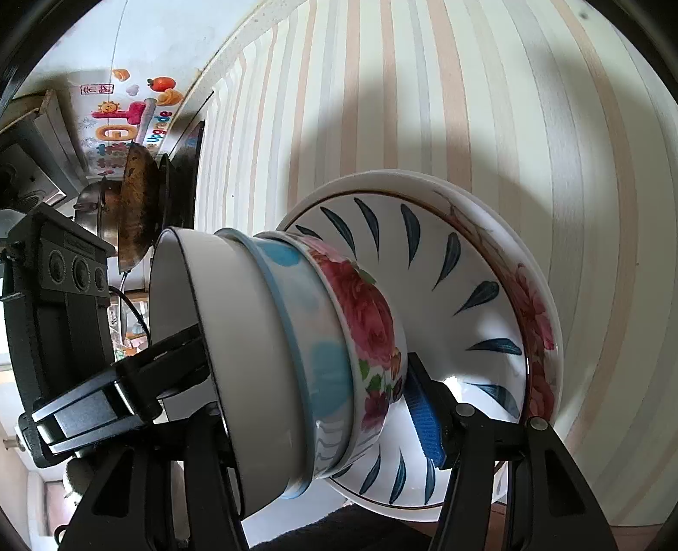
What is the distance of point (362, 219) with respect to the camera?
13.3 cm

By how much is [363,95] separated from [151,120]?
0.643 meters

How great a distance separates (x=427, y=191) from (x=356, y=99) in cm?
11.2

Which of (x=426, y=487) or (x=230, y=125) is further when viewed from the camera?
(x=230, y=125)

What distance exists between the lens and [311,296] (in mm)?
74

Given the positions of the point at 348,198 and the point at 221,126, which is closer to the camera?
the point at 348,198

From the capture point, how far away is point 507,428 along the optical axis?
63 millimetres

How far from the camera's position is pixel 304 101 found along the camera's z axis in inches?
7.91

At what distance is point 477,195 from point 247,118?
28.9 cm

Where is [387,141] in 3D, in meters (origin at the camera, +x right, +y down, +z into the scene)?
(0.030, -0.084, 0.149)

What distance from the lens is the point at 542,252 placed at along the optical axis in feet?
0.312

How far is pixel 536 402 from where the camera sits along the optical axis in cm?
7.3

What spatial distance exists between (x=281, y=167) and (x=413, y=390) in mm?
212

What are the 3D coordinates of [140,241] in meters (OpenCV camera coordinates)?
(-0.384, -0.072, 0.407)

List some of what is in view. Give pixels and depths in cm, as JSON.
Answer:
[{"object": "red rose bowl", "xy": [366, 315], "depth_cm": 8.3}, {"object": "pan", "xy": [133, 211], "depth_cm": 36.6}]

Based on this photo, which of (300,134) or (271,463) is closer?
(271,463)

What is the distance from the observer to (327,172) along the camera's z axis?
187mm

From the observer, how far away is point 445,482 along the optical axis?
3.97 inches
